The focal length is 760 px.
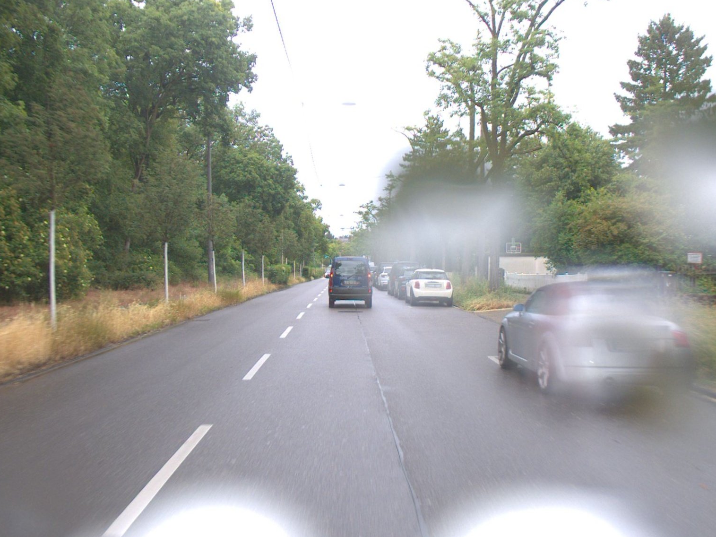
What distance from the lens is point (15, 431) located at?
24.2 feet

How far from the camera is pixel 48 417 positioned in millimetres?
8062

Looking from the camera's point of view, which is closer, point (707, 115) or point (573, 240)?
point (573, 240)

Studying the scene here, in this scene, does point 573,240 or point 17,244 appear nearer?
point 17,244

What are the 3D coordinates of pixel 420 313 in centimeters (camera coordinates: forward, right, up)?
(2549, 210, -143)

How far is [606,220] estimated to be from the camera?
27318mm

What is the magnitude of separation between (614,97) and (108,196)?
47.4m

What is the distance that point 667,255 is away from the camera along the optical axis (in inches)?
1025

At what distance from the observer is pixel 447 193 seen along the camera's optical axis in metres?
43.1

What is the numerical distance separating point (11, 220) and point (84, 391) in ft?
60.2

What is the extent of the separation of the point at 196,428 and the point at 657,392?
5618mm

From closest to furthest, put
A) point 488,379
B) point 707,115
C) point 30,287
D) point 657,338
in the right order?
point 657,338, point 488,379, point 30,287, point 707,115

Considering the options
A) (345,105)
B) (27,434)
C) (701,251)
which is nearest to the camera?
(27,434)

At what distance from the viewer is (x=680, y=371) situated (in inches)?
344

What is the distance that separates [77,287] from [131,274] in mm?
12277

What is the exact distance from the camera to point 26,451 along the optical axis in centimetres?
651

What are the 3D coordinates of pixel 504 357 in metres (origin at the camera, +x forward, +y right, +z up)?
(11.74, 2.26, -1.31)

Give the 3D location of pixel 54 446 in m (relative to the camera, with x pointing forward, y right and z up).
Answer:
(6.64, -2.63, -1.47)

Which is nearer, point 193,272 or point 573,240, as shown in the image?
point 573,240

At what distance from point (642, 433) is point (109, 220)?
3268cm

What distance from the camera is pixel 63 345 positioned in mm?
13005

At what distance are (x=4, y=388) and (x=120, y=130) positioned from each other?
33939 millimetres

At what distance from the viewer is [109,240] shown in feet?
122
